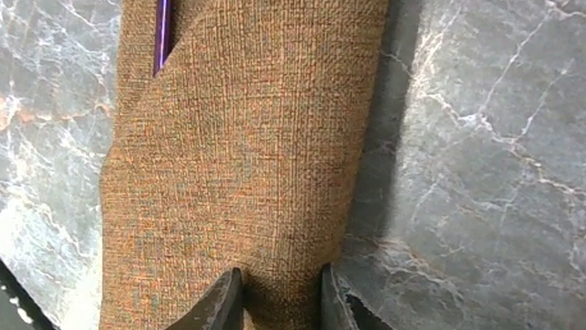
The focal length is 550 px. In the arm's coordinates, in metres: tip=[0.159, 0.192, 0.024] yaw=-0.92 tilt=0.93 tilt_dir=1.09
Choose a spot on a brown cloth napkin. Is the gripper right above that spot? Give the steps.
Brown cloth napkin: pixel (232, 163)
Going straight down, the gripper lands at: (281, 281)
Offset right in the image ≈ -0.011 m
Offset up in the image ≈ 0.031 m
Image right, in the arm's axes = (cos(yaw), sin(yaw)) = (cos(-0.92), sin(-0.92)) = (0.606, -0.796)
Image up, in the arm's axes = (-sin(yaw), cos(yaw)) = (0.796, 0.606)
Move = offset right × image right + offset up × image up = -0.011 × (0.606, -0.796) + 0.031 × (0.796, 0.606) = (0.018, 0.028) m
New position = tip + move = (0.159, 0.192) + (0.018, 0.028) = (0.177, 0.220) m
Distance to move = √(0.018² + 0.028²) = 0.033 m
Lined up (within 0.02 m)? 0.033 ≥ 0.02, so no
